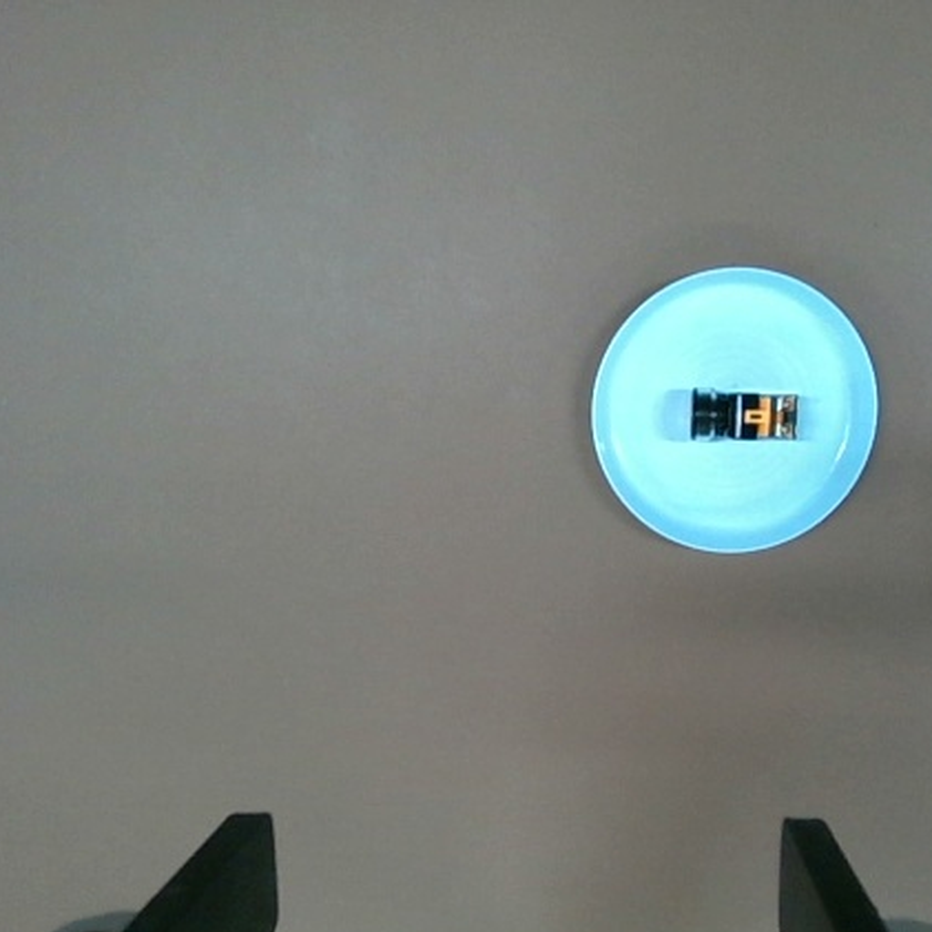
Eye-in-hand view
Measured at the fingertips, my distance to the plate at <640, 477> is forty-four centimetres.
